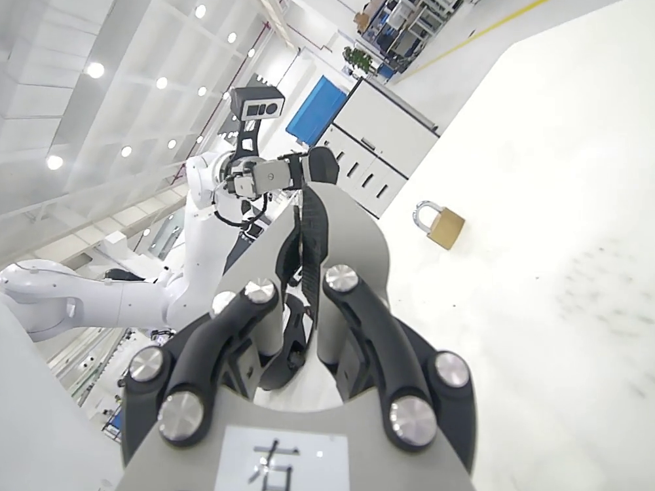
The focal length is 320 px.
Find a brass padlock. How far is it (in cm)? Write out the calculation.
Location: (447, 226)
Edges: (428, 236), (446, 207)
Apparent span = sqrt((446 - 428)^2 + (236 - 207)^2) = 34 px
Physical span ≈ 4.2 cm
Distance from the camera = focal length * physical span / apparent span = 320 * 4.2 / 34 = 39.5 cm
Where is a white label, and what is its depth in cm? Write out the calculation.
Location: (266, 469)
Edges: (218, 464), (349, 476)
Apparent span = sqrt((349 - 218)^2 + (476 - 464)^2) = 132 px
Physical span ≈ 2.2 cm
Distance from the camera = focal length * physical span / apparent span = 320 * 2.2 / 132 = 5.3 cm
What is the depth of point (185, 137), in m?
6.10
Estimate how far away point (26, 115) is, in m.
3.00
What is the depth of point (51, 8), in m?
2.58
